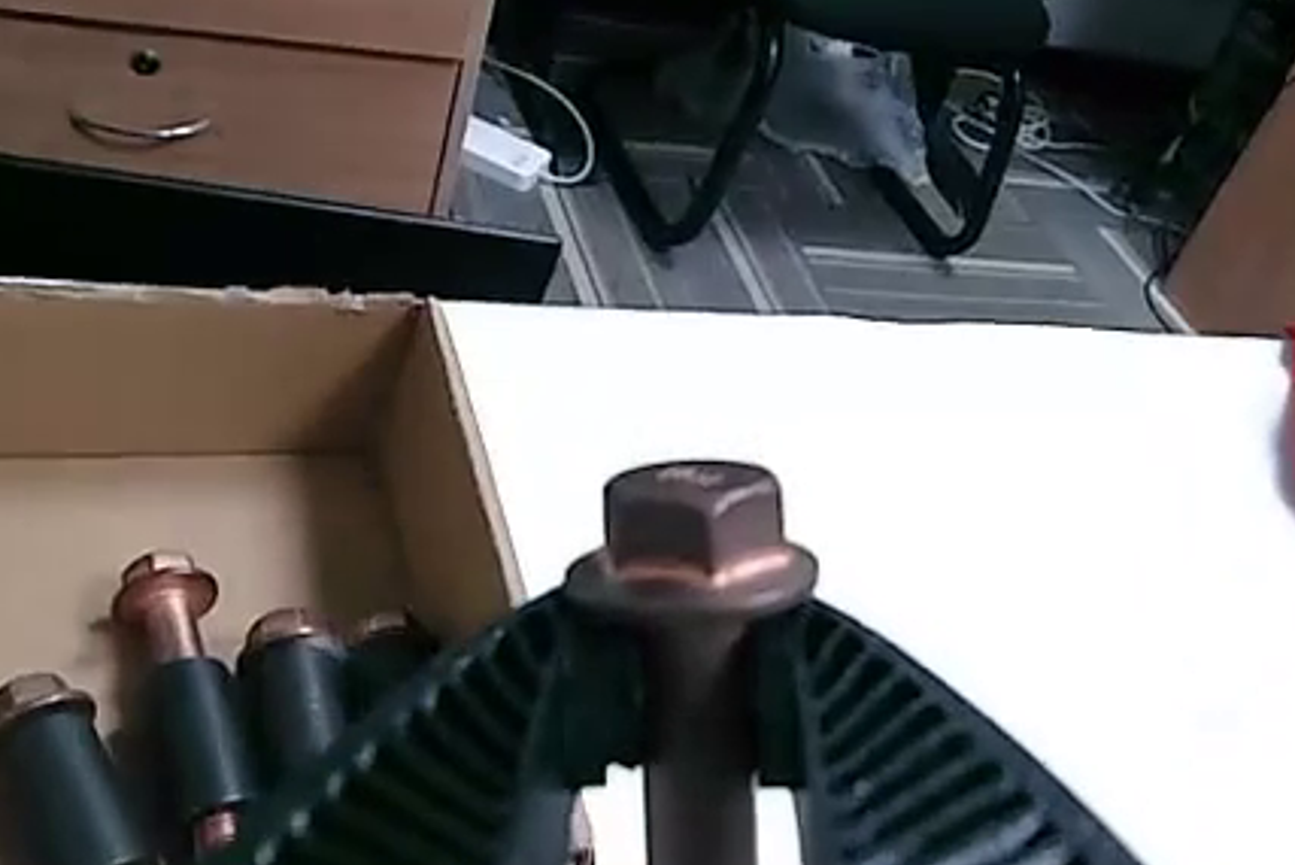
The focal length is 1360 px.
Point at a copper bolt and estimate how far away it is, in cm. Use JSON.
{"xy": [168, 590], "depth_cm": 28.3}
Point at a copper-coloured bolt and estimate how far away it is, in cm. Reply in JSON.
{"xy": [696, 559], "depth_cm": 12.0}
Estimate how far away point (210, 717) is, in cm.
26.4
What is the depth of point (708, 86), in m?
2.068
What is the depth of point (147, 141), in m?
1.103
